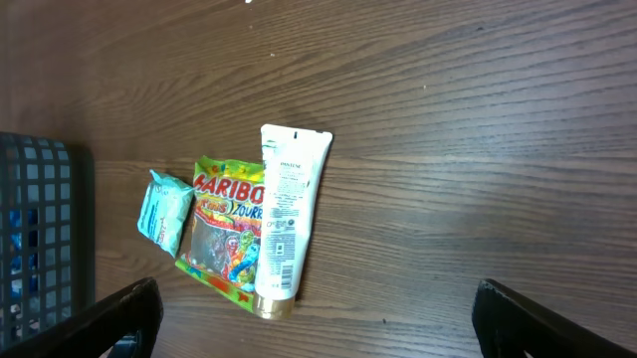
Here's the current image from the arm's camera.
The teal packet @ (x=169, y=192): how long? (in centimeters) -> 10.2 cm
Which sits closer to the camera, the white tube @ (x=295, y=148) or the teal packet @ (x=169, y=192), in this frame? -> The white tube
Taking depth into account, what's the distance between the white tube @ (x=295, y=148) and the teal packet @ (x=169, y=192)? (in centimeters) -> 21.2 cm
